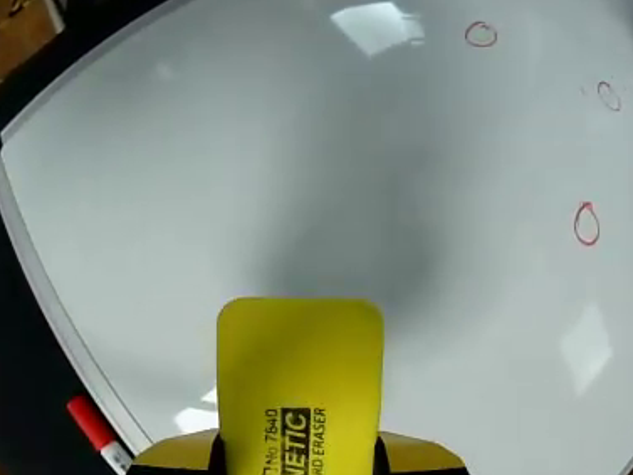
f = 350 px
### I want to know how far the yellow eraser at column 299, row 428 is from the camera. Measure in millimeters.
Estimated at 86 mm.

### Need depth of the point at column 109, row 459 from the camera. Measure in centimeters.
It's about 16.3 cm away.

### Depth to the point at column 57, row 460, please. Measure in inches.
Depth: 6.4 in.

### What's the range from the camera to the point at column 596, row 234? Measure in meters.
Close to 0.216 m.

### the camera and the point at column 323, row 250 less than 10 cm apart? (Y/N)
N.

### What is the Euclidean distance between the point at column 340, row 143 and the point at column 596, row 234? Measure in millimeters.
Straight line: 212 mm.

